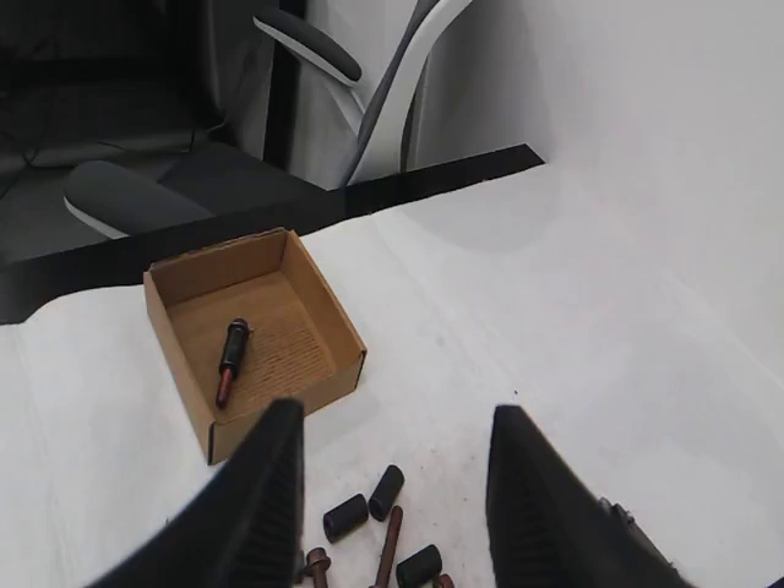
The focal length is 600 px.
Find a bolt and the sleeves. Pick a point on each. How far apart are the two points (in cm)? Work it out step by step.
Bolt: at (390, 549), depth ~ 37.1 cm
Sleeves: at (346, 518), depth ~ 37.8 cm
Offset in the image plane ~ 3.2 cm
Depth offset = 37.8 - 37.1 = 0.7 cm
Straight-line distance = sqrt(offset in the image plane**2 + depth offset**2) = sqrt(3.2**2 + 0.7**2) = 3.3 cm
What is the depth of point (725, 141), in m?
0.620
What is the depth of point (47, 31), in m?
1.626
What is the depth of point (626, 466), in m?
0.469
